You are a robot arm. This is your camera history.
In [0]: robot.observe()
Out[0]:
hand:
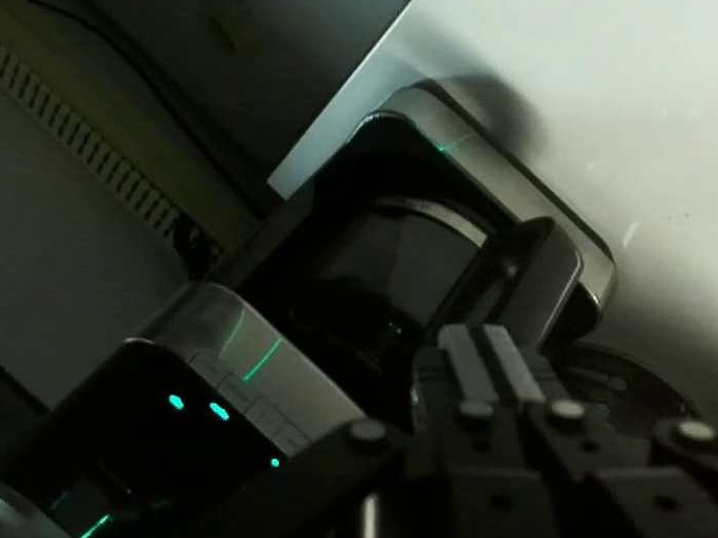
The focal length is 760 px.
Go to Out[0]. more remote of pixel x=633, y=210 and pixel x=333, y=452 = pixel x=633, y=210
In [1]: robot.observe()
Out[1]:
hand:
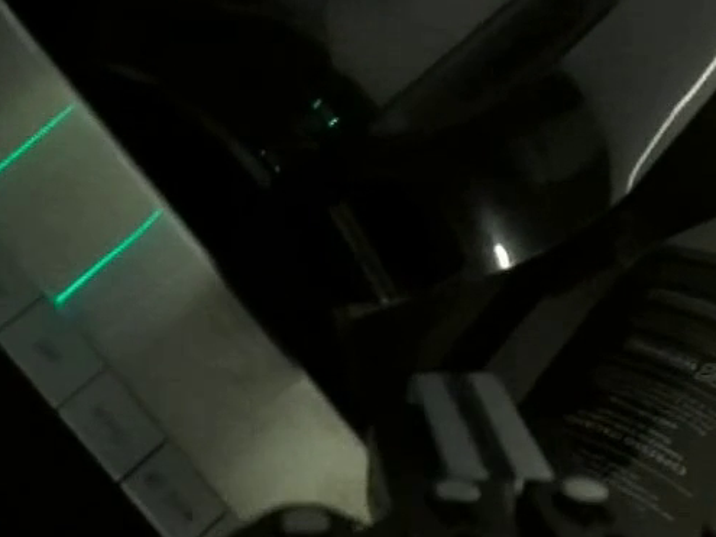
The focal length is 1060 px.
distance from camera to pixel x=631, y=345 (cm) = 37.3
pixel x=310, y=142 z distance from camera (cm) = 25.9
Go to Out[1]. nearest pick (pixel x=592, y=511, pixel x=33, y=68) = pixel x=592, y=511
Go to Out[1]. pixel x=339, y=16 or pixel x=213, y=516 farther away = pixel x=339, y=16
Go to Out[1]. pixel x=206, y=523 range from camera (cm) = 18.1
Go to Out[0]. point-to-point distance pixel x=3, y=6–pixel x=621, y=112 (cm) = 60.7
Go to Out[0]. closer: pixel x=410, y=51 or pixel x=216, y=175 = pixel x=410, y=51
